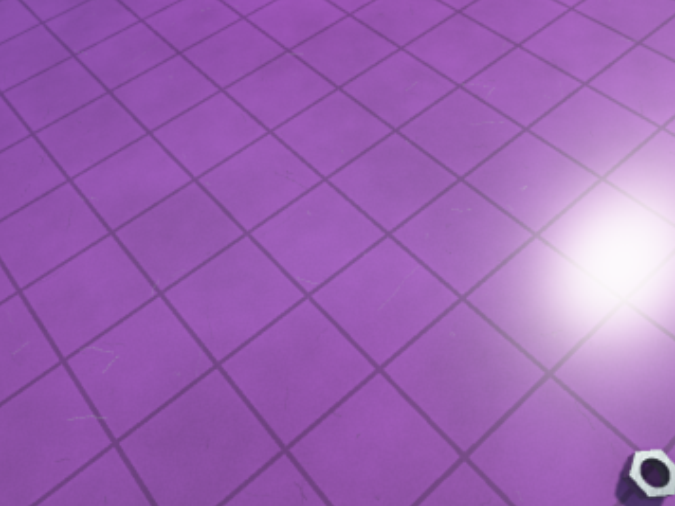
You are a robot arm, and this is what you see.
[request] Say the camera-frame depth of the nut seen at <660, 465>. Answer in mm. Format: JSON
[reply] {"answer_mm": 134}
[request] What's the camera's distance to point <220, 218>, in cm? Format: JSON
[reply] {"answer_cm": 22.1}
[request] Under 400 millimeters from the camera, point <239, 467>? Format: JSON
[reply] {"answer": true}
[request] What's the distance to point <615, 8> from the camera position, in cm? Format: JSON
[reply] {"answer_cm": 26.4}
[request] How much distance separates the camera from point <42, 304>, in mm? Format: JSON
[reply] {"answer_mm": 209}
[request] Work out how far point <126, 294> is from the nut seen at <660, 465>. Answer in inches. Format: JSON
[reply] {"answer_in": 7.7}
